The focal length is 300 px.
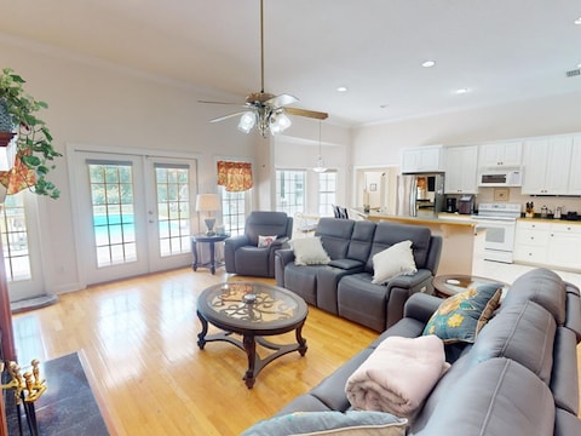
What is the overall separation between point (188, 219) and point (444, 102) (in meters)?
5.21

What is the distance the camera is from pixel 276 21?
9.44 ft

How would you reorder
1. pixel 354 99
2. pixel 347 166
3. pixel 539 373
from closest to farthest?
pixel 539 373
pixel 354 99
pixel 347 166

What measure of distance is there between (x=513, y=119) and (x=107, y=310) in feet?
23.2

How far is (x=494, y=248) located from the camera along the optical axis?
5341 millimetres

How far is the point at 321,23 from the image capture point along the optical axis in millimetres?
2905

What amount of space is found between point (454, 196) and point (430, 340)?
18.5 ft

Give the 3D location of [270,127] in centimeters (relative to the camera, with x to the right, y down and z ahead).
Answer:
(-18, -84, 276)

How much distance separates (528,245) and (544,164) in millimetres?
1430

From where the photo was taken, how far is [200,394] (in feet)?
7.01

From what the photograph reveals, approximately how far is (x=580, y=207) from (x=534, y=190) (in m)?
0.74

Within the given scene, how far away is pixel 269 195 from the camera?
586 centimetres

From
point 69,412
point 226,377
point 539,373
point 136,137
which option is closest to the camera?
point 539,373

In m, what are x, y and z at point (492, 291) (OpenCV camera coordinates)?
(1.18, 0.43, 1.68)

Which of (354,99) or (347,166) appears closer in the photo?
(354,99)

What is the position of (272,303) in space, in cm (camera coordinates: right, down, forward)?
(-14, 74, 258)

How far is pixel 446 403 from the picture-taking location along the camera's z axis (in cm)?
81

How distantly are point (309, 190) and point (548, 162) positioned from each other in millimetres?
5020

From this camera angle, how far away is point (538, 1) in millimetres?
2464

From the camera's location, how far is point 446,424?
0.69 m

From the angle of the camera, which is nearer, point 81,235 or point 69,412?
point 69,412

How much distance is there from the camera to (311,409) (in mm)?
1246

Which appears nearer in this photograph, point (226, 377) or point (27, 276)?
point (226, 377)
